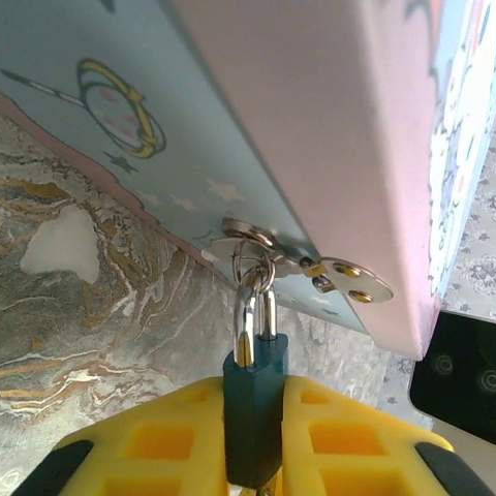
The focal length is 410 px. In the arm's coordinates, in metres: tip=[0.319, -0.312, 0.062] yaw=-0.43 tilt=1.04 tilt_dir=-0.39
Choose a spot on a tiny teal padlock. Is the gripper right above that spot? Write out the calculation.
Tiny teal padlock: at (252, 413)
Spot straight below the gripper: (110, 339)
Gap right in the picture ~ -0.010 m (measured in the arm's xy plane; from this camera angle, the point appears right of the landing spot)
Gap up in the picture ~ 0.008 m (measured in the arm's xy plane; from this camera angle, the point appears below the landing spot)
Picture right, in the arm's axes = (cos(yaw), sin(yaw)) = (cos(-0.43), sin(-0.43)) = (0.909, -0.417)
Picture up, in the arm's axes = (-sin(yaw), cos(yaw)) = (0.417, 0.909)
Move = gap right * picture right + gap up * picture up = -0.010 * (0.909, -0.417) + 0.008 * (0.417, 0.909) = (-0.006, 0.011) m
Target = tip + move = (0.319, -0.312) + (-0.006, 0.011) = (0.313, -0.301) m
Distance to move = sqrt((-0.006)**2 + 0.011**2) = 0.013 m
Lined up (within 0.02 m)? 0.013 < 0.02, so yes
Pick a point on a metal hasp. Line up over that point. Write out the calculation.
Metal hasp: at (326, 270)
Spot straight below the gripper: (110, 339)
Gap right in the picture ~ 0.008 m
Gap up in the picture ~ 0.033 m
Picture right, in the arm's axes = (cos(yaw), sin(yaw)) = (cos(-0.43), sin(-0.43)) = (0.909, -0.417)
Picture up, in the arm's axes = (-sin(yaw), cos(yaw)) = (0.417, 0.909)
Move = gap right * picture right + gap up * picture up = 0.008 * (0.909, -0.417) + 0.033 * (0.417, 0.909) = (0.021, 0.027) m
Target = tip + move = (0.319, -0.312) + (0.021, 0.027) = (0.340, -0.285) m
Distance to move = sqrt(0.021**2 + 0.027**2) = 0.034 m
Lined up already (within 0.02 m)? 0.034 >= 0.02, so no
